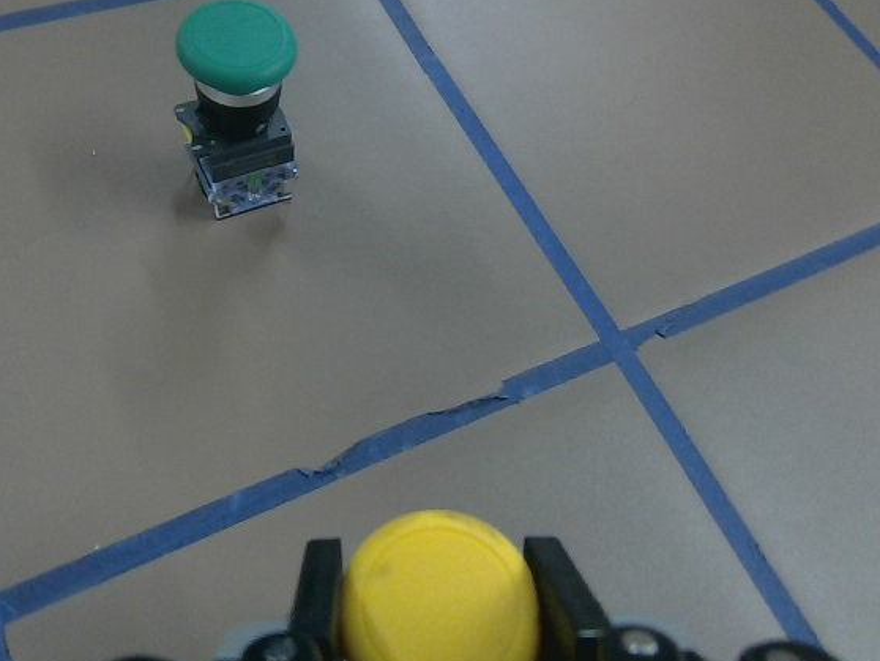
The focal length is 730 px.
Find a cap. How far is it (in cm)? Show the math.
Location: (237, 46)
Endpoints: (177, 46), (295, 46)
Apparent size = 295 - 177 = 118 px
Actual size ≈ 3.7 cm
Depth = focal length × actual size / apparent size = 730 × 3.7 / 118 = 22.9 cm
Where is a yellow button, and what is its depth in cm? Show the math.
Location: (440, 622)
Endpoints: (343, 604), (535, 604)
Apparent size = 535 - 343 = 192 px
Actual size ≈ 3.6 cm
Depth = focal length × actual size / apparent size = 730 × 3.6 / 192 = 13.7 cm
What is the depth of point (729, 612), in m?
0.250
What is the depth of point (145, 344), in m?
0.265
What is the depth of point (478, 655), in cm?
12.9
